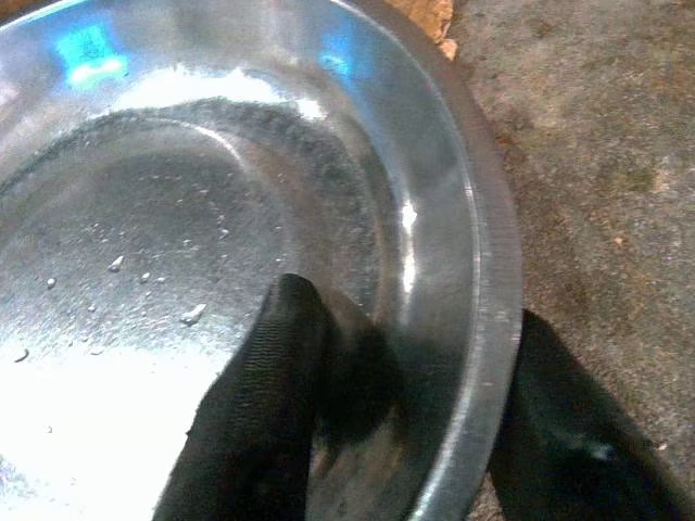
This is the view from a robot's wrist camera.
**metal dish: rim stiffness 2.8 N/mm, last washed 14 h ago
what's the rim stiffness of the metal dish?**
2.8 N/mm

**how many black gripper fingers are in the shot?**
two

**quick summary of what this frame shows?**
A black two-finger gripper straddles the rim of a shiny round metal dish with a few water drops in it, sitting on a rough, dirty-looking surface.

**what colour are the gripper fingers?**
They're black.

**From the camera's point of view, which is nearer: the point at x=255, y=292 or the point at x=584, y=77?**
The point at x=255, y=292.

